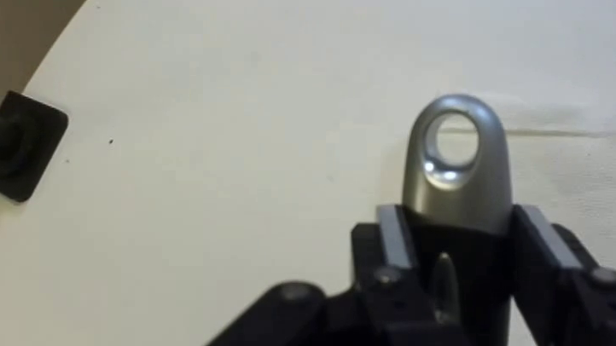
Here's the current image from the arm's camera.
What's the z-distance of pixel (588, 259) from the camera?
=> 0.138 metres or so.
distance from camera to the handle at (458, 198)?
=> 0.157 metres from the camera.
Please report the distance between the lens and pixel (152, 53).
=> The camera is 0.481 metres from pixel (152, 53).
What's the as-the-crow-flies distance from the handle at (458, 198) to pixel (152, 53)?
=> About 0.373 metres apart.
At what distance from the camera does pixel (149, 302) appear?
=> It's about 0.404 metres away.
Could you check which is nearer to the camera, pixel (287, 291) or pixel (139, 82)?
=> Closer: pixel (287, 291)
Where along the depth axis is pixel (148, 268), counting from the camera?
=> Maybe 0.413 metres.
